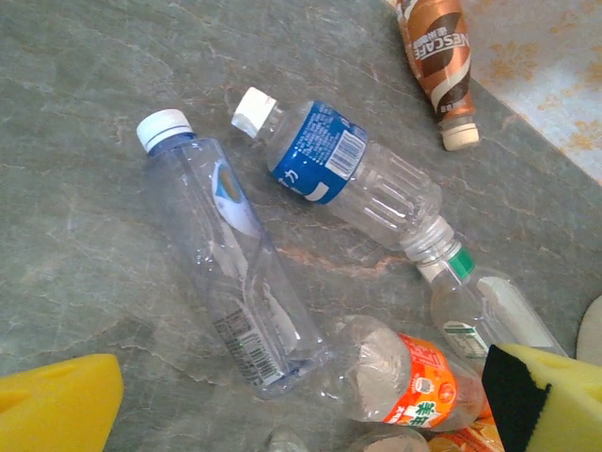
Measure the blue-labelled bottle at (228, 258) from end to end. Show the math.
True size ≈ 17.9 cm
Edges: (151, 115), (296, 384)
Apparent size = √((296 − 151)² + (384 − 115)²) = 306 px
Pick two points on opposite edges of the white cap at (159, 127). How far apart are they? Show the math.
True size ≈ 3.1 cm
Edges: (138, 138), (185, 116)
Apparent size = √((185 − 138)² + (138 − 116)²) = 52 px
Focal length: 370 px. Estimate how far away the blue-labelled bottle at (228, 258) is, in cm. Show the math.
Distance from the camera = focal length × true size / apparent size = 370 × 17.9 / 306 = 21.6 cm
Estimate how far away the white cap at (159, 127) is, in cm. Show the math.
Distance from the camera = focal length × true size / apparent size = 370 × 3.1 / 52 = 22.1 cm
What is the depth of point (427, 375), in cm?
23.3
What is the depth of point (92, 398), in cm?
8.3
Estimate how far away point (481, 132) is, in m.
0.414
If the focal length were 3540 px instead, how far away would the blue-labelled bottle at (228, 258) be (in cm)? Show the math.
Distance from the camera = focal length × true size / apparent size = 3540 × 17.9 / 306 = 207.1 cm
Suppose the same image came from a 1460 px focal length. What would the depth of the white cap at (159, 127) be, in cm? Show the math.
Distance from the camera = focal length × true size / apparent size = 1460 × 3.1 / 52 = 87.0 cm
